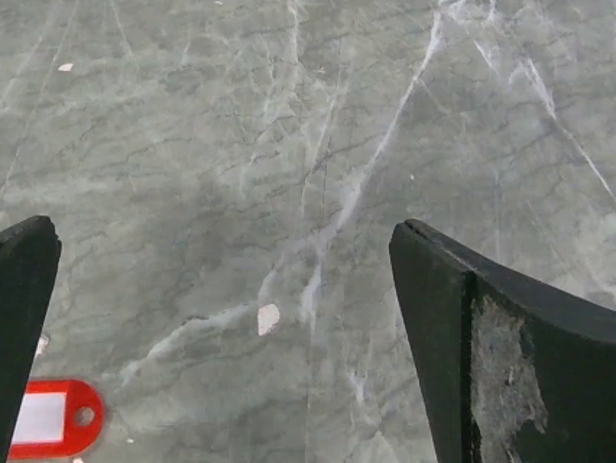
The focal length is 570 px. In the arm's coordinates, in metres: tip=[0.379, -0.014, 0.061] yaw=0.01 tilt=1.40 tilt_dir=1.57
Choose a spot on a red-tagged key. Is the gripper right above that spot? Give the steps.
Red-tagged key: pixel (62, 414)
Spot straight below the gripper: (229, 289)
Gap right in the picture ≈ -0.050 m
Gap up in the picture ≈ -0.041 m
Picture right, in the arm's axes = (cos(yaw), sin(yaw)) = (cos(0.01), sin(0.01)) = (1.000, 0.010)
Picture up, in the arm's axes = (-sin(yaw), cos(yaw)) = (-0.010, 1.000)
Move = gap right × picture right + gap up × picture up = -0.050 × (1.000, 0.010) + (-0.041) × (-0.010, 1.000) = (-0.050, -0.042) m
Target = tip + move = (0.379, -0.014) + (-0.050, -0.042) = (0.329, -0.056) m
Distance to move = √((-0.050)² + (-0.042)²) = 0.065 m
Lined up (within 0.02 m)? 0.065 ≥ 0.02, so no
